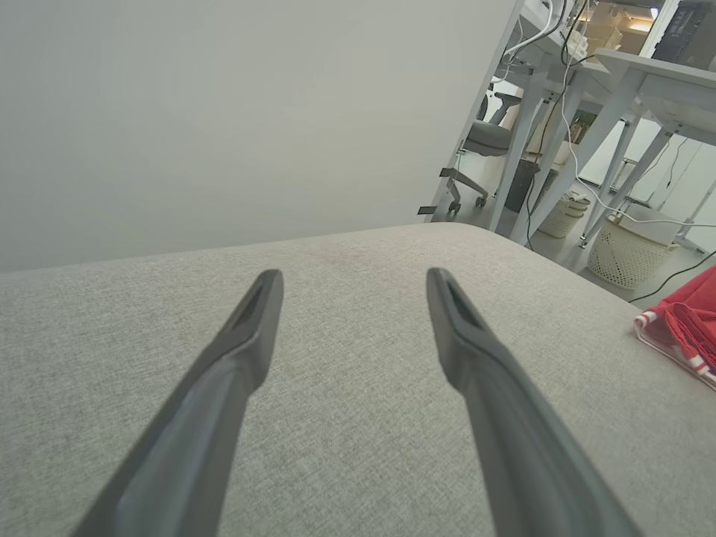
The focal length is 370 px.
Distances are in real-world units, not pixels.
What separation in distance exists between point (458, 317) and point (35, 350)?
192mm

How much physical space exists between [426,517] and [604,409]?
171mm

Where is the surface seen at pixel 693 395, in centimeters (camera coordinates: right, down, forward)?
(28.3, 10.8, 31.1)

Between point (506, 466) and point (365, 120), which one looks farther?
point (365, 120)

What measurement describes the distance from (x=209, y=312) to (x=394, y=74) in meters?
0.514

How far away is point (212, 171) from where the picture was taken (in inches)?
18.67

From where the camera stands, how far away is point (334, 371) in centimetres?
20.2

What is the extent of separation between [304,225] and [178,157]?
24.4 centimetres

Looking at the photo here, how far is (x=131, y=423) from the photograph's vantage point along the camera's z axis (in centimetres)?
14.4

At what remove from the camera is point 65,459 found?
0.125m

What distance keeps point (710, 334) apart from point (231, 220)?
0.564 meters

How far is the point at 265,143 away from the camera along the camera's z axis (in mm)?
499

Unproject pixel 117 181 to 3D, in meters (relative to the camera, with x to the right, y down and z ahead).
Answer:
(-0.285, -0.103, 0.409)

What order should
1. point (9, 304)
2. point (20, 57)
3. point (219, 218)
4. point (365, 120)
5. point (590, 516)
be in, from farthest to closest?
1. point (365, 120)
2. point (219, 218)
3. point (20, 57)
4. point (9, 304)
5. point (590, 516)

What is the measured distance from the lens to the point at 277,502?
0.136 m

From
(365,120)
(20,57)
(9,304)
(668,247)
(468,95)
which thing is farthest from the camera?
(668,247)

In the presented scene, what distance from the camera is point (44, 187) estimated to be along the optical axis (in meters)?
0.365

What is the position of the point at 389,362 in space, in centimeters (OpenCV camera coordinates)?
(1.9, 5.6, 22.2)

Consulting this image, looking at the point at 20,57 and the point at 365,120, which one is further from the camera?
the point at 365,120

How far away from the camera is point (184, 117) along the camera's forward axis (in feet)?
1.364

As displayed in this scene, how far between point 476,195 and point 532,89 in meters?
1.196

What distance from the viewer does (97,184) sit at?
1.301 feet

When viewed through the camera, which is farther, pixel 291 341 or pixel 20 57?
pixel 20 57
